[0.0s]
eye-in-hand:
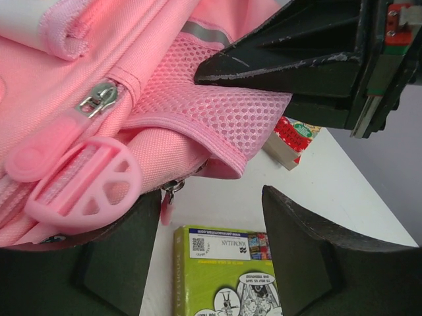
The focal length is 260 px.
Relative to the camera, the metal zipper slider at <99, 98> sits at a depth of 10.0 centimetres.
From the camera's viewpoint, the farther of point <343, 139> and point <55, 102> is point <343, 139>.
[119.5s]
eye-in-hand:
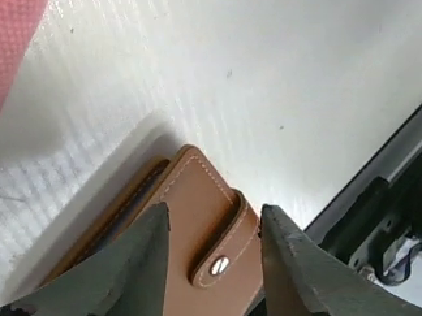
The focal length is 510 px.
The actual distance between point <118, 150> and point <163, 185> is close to 1.9 centimetres.
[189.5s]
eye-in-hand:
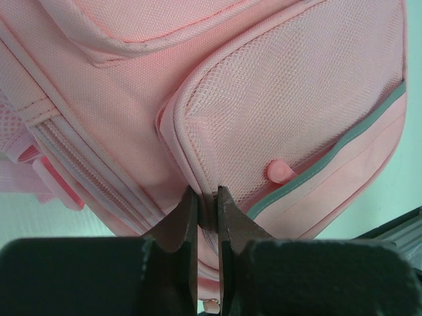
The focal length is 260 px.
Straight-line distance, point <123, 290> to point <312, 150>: 15.8 centimetres.
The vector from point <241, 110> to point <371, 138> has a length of 12.2 centimetres.
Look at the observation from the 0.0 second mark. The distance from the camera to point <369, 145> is 53.8 centimetres.
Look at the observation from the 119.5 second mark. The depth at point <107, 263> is 10.1 centimetres.
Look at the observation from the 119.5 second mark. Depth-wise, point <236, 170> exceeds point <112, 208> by 4.4 centimetres.
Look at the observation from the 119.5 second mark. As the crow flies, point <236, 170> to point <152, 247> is 9.4 centimetres.
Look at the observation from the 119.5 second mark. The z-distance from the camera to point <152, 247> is 12.9 centimetres.
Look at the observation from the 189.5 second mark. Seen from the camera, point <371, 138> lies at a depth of 18.8 centimetres.
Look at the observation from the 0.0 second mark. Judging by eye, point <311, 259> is 7.3 centimetres from the camera.
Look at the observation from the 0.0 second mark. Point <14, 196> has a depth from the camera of 8.8 centimetres.
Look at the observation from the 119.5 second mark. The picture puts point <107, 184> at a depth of 16.8 centimetres.
